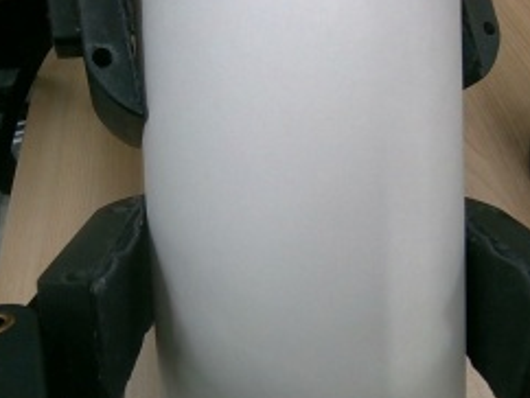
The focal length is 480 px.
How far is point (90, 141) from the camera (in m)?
0.292
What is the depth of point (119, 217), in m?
0.085
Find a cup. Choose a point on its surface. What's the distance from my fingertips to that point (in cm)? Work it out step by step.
Where the fingertips would meet: pixel (292, 230), depth ~ 11.2 cm
Cup: pixel (301, 193), depth ~ 6.9 cm
Forward = object depth - fingertip depth = 6.9 - 11.2 = -4.3 cm
Right of the fingertips ~ -0.2 cm
Down from the fingertips ~ -0.8 cm
Total distance = sqrt(forward**2 + right**2 + down**2) = sqrt((-4.3)**2 + (-0.2)**2 + (-0.8)**2) = 4.4 cm
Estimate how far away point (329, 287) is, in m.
0.070
